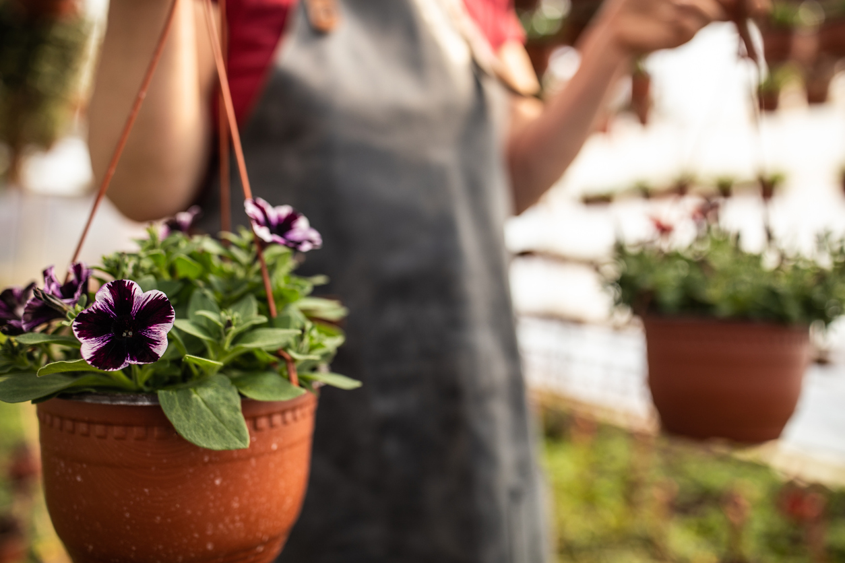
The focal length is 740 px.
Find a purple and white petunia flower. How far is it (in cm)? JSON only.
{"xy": [124, 326], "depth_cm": 43.5}
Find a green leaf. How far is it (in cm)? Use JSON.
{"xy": [207, 413], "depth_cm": 45.9}
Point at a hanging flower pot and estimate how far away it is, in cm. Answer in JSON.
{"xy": [725, 376], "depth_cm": 98.9}
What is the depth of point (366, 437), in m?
0.98
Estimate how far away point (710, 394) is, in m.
1.00
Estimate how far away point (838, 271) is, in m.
1.00
